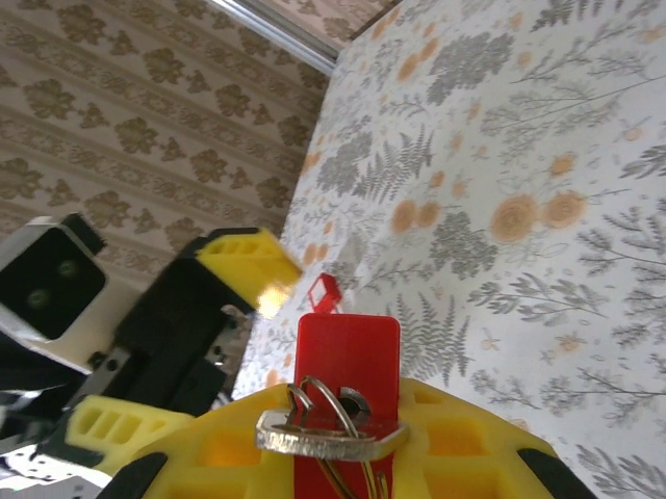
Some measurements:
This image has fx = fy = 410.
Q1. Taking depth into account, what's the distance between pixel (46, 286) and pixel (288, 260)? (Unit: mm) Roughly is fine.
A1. 110mm.

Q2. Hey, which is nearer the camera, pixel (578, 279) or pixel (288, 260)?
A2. Pixel (288, 260).

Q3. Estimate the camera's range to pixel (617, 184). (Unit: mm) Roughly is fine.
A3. 269mm.

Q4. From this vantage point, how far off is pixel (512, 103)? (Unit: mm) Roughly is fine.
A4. 374mm.

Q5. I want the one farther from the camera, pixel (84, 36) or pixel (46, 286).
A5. Pixel (84, 36).

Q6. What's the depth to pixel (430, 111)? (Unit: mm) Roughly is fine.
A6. 484mm.

